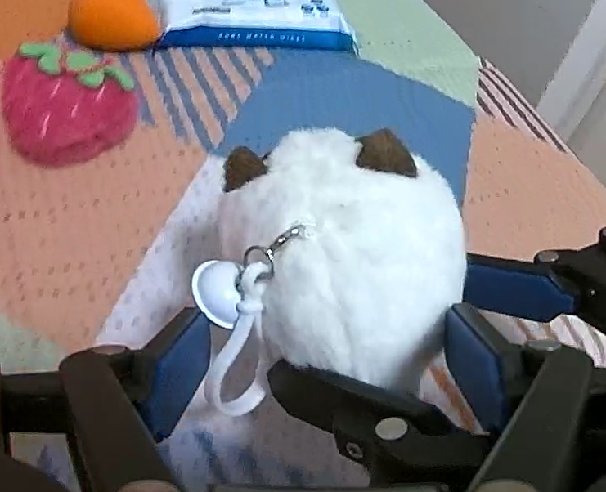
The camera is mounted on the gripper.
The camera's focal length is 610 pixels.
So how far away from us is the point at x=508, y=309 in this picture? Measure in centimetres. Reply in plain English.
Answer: The camera sees the point at x=508, y=309 at a depth of 19.1 cm.
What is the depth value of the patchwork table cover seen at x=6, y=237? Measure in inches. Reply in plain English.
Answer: The depth of the patchwork table cover seen at x=6, y=237 is 9.1 in.
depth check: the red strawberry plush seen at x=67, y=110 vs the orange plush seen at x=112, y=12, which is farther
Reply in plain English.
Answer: When the red strawberry plush seen at x=67, y=110 and the orange plush seen at x=112, y=12 are compared by camera distance, the farther is the orange plush.
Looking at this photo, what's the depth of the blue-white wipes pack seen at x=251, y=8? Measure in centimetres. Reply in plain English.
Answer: Looking through the camera, the blue-white wipes pack seen at x=251, y=8 is about 33.6 cm away.
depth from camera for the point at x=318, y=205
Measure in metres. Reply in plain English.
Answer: The z-distance from the camera to the point at x=318, y=205 is 0.165 m.
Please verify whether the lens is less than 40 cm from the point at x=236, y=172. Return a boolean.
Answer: true
